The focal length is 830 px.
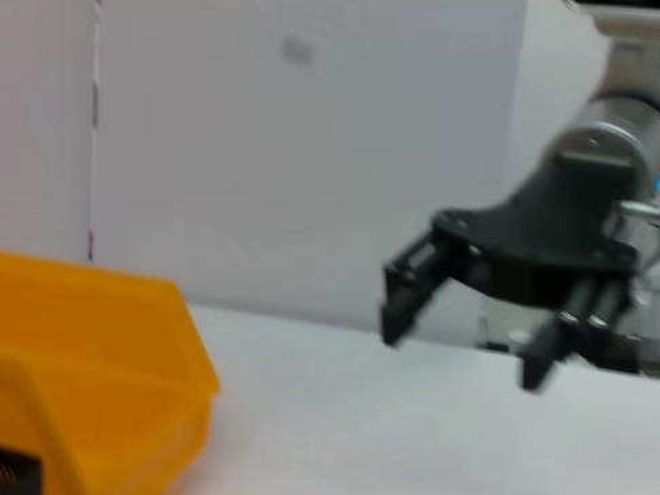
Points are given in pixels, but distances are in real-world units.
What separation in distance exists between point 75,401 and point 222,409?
0.124 m

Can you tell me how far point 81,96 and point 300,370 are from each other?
341mm

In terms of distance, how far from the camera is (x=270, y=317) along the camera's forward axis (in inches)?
31.90

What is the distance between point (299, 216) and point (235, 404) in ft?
0.790

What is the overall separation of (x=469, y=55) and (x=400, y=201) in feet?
0.478

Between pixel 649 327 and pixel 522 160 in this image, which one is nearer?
pixel 649 327

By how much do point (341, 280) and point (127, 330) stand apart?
341 mm

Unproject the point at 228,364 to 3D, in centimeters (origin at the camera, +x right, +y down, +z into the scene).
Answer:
(-8.4, 9.7, 68.6)

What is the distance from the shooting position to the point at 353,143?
77.7cm

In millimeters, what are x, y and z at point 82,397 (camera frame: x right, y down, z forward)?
(-149, 91, 505)

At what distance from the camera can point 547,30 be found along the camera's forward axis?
8.317 feet

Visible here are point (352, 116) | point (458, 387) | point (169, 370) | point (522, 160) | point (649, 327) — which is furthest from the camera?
point (522, 160)

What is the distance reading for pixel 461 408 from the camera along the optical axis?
0.641 metres

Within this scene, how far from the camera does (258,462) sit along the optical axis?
0.530 metres

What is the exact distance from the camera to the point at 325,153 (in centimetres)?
78.4

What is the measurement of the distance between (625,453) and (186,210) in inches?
17.99

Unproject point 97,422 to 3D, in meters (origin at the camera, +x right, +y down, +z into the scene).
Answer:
(-0.140, 0.106, 0.505)

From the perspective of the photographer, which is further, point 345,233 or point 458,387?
point 345,233

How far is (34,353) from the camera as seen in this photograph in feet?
1.673

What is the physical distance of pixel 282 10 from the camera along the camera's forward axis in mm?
763

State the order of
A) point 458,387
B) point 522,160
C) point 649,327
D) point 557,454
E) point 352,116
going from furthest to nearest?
point 522,160
point 649,327
point 352,116
point 458,387
point 557,454

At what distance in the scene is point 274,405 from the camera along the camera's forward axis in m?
0.617

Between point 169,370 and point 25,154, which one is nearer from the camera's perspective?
point 169,370
